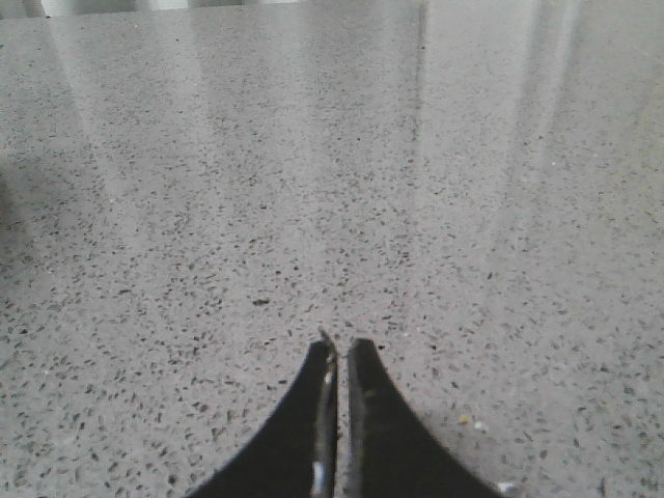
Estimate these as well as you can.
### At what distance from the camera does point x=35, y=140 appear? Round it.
32 cm

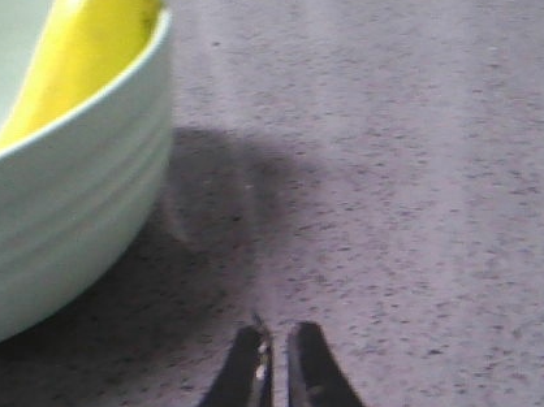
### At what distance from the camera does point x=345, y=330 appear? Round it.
22 cm

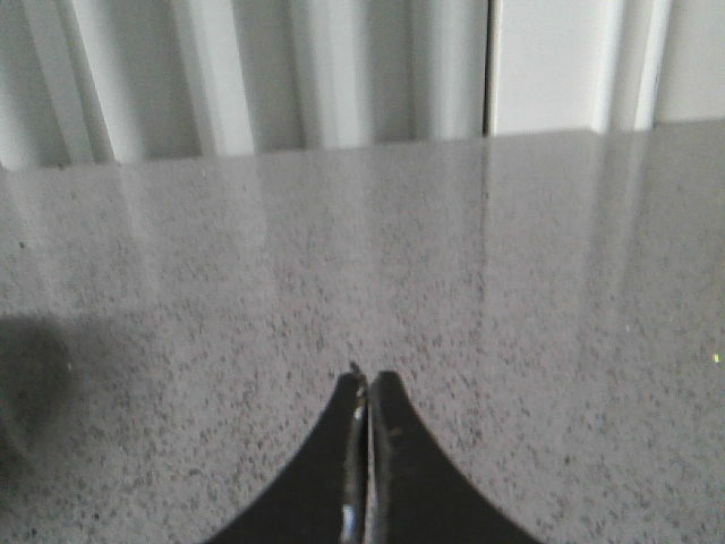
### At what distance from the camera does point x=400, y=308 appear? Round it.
32 cm

